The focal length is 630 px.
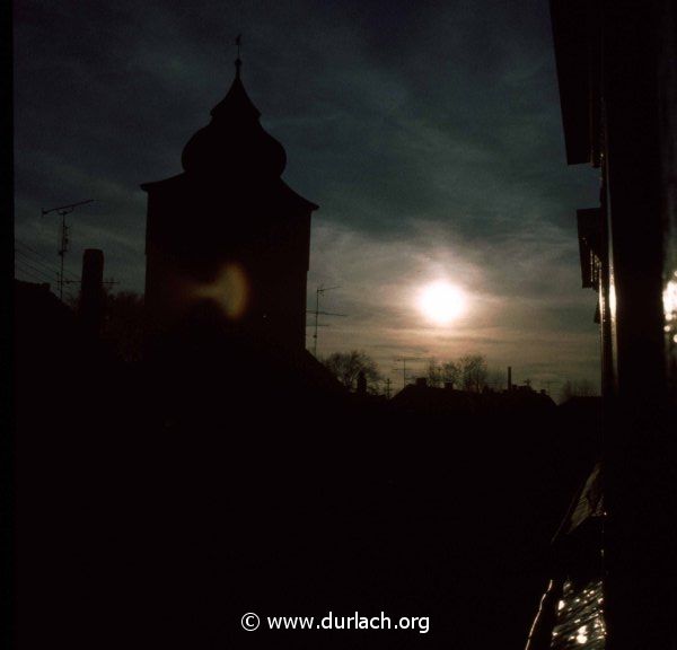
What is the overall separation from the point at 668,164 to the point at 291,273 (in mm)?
33625

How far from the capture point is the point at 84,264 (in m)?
20.7

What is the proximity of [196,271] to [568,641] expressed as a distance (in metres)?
30.3

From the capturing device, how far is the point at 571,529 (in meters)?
4.49

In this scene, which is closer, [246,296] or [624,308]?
[624,308]

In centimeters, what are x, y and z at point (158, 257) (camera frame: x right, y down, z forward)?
(-919, -343, 3219)

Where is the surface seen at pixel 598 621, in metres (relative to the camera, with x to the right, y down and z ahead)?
(1.11, 1.27, 2.70)

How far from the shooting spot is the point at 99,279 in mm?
20547

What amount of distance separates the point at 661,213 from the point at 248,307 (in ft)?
104

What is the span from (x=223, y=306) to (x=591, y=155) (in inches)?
1080

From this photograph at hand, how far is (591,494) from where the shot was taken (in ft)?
19.6

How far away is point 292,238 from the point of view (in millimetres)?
34750

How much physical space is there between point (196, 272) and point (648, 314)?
31286mm

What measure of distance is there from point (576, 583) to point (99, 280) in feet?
63.2

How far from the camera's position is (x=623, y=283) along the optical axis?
149 cm

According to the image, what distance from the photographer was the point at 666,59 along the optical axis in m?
0.79

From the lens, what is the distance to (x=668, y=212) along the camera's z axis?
31.5 inches

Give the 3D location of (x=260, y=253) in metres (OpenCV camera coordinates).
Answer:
(-4.08, -3.73, 32.78)

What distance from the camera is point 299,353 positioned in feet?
107
